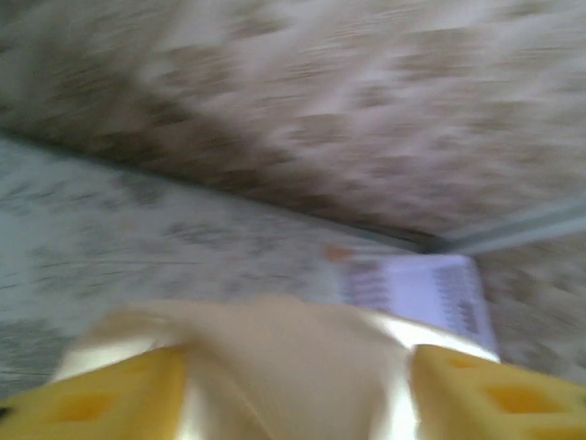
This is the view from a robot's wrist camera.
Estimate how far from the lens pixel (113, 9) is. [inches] 9.6 in
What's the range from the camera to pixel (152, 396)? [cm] 7.3 cm
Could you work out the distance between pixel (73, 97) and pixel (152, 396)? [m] 0.322 m
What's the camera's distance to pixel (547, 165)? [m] 0.527 m
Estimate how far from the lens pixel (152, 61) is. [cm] 28.7 cm
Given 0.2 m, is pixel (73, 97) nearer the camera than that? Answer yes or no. no
